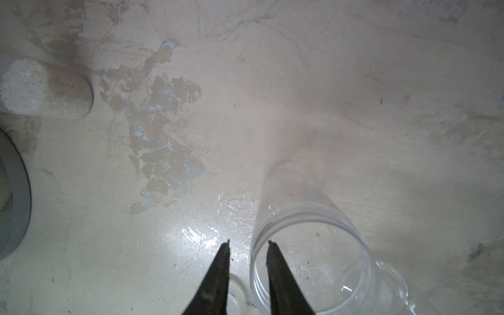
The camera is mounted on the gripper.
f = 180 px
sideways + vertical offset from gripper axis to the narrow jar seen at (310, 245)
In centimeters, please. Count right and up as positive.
(7.0, -9.1)
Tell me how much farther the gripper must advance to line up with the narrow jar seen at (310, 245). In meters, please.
0.078
